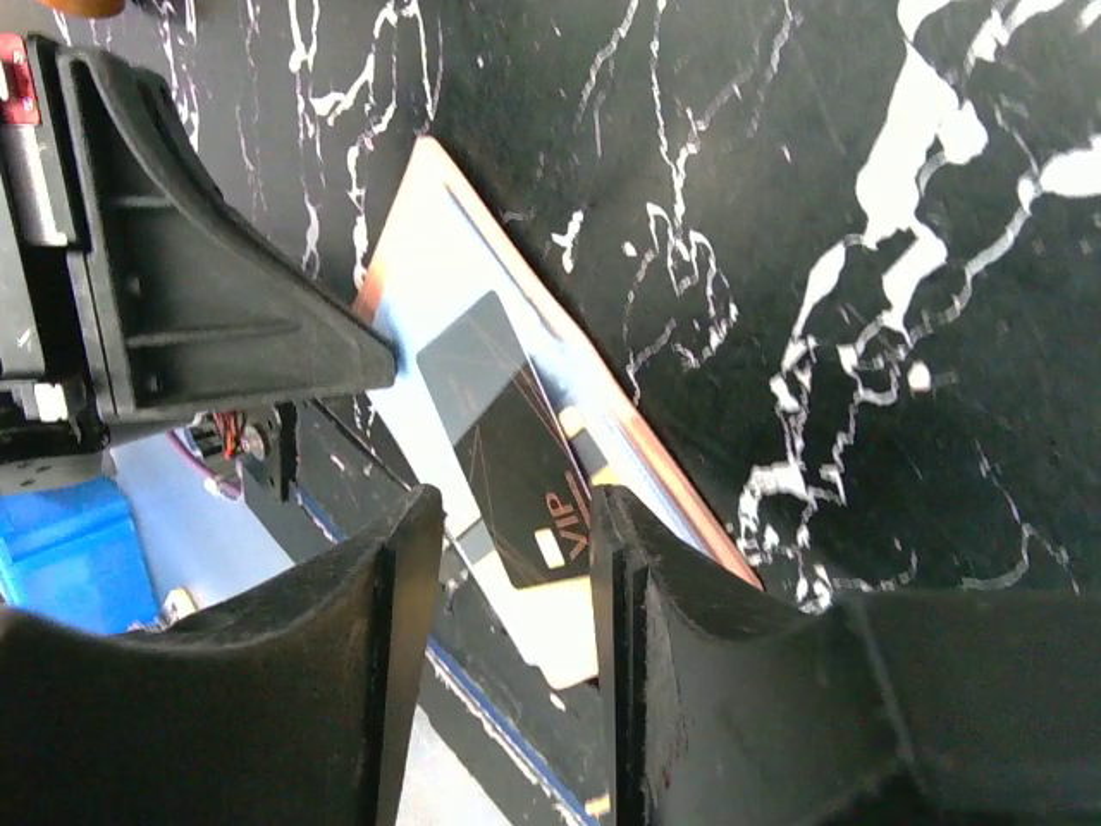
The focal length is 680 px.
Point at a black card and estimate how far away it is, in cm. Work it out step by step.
Position in the image: (528, 491)
Opposite edges: (458, 321), (565, 576)
Size in the image = √((565 − 458)² + (576 − 321)²) = 277 px
Real size ≈ 8.4 cm
Depth = focal length × real size / size in the image = 680 × 8.4 / 277 = 20.6 cm
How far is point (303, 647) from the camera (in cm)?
6.5
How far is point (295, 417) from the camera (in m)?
0.340
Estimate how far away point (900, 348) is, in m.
0.131
